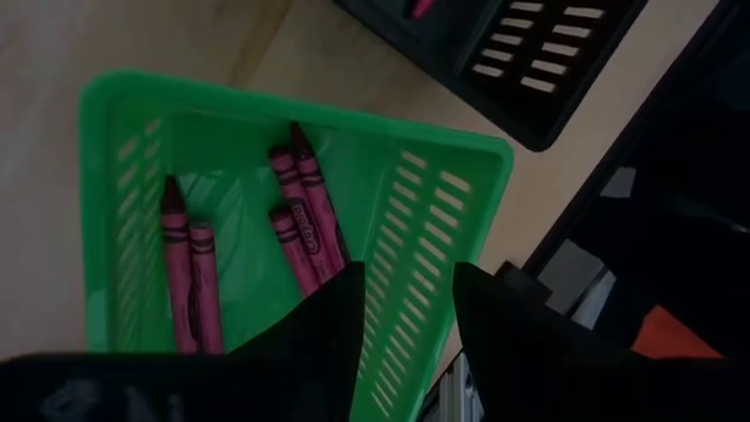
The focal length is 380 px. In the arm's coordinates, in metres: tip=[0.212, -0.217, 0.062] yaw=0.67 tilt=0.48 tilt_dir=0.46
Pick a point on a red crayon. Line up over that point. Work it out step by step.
Red crayon: pixel (202, 232)
Going straight down, the gripper lands at: (336, 205)
Error right in the picture ≈ -0.053 m
Error up in the picture ≈ 0.000 m
Picture right, in the arm's axes = (cos(yaw), sin(yaw)) = (cos(0.67), sin(0.67)) = (0.784, 0.621)
Picture up, in the arm's axes = (-sin(yaw), cos(yaw)) = (-0.621, 0.784)
Move = error right · picture right + error up · picture up = -0.053 · (0.784, 0.621) + 0.000 · (-0.621, 0.784) = (-0.042, -0.033) m
Target = tip + move = (0.212, -0.217) + (-0.042, -0.033) = (0.170, -0.250) m
Length of the move = √((-0.042)² + (-0.033)²) = 0.053 m
Lined up before the move (within 0.02 m)? 0.053 ≥ 0.02, so no
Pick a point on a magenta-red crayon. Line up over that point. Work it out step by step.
Magenta-red crayon: pixel (283, 160)
Going straight down, the gripper lands at: (336, 205)
Error right in the picture ≈ -0.020 m
Error up in the picture ≈ 0.023 m
Picture right, in the arm's axes = (cos(yaw), sin(yaw)) = (cos(0.67), sin(0.67)) = (0.784, 0.621)
Picture up, in the arm's axes = (-sin(yaw), cos(yaw)) = (-0.621, 0.784)
Move = error right · picture right + error up · picture up = -0.020 · (0.784, 0.621) + 0.023 · (-0.621, 0.784) = (-0.030, 0.006) m
Target = tip + move = (0.212, -0.217) + (-0.030, 0.006) = (0.182, -0.211) m
Length of the move = √((-0.030)² + 0.006²) = 0.031 m
Lined up before the move (within 0.02 m)? 0.031 ≥ 0.02, so no
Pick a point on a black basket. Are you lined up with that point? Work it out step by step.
Black basket: pixel (517, 53)
Going straight down, the gripper lands at: (336, 205)
Error right in the picture ≈ 0.069 m
Error up in the picture ≈ 0.058 m
Picture right, in the arm's axes = (cos(yaw), sin(yaw)) = (cos(0.67), sin(0.67)) = (0.784, 0.621)
Picture up, in the arm's axes = (-sin(yaw), cos(yaw)) = (-0.621, 0.784)
Move = error right · picture right + error up · picture up = 0.069 · (0.784, 0.621) + 0.058 · (-0.621, 0.784) = (0.018, 0.088) m
Target = tip + move = (0.212, -0.217) + (0.018, 0.088) = (0.230, -0.129) m
Length of the move = √(0.018² + 0.088²) = 0.090 m
Lined up (within 0.02 m)? 0.090 ≥ 0.02, so no
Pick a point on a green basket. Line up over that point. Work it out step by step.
Green basket: pixel (415, 175)
Going straight down, the gripper lands at: (336, 205)
Error right in the picture ≈ 0.030 m
Error up in the picture ≈ 0.012 m
Picture right, in the arm's axes = (cos(yaw), sin(yaw)) = (cos(0.67), sin(0.67)) = (0.784, 0.621)
Picture up, in the arm's axes = (-sin(yaw), cos(yaw)) = (-0.621, 0.784)
Move = error right · picture right + error up · picture up = 0.030 · (0.784, 0.621) + 0.012 · (-0.621, 0.784) = (0.016, 0.028) m
Target = tip + move = (0.212, -0.217) + (0.016, 0.028) = (0.228, -0.189) m
Length of the move = √(0.016² + 0.028²) = 0.032 m
Lined up before the move (within 0.02 m)? 0.032 ≥ 0.02, so no
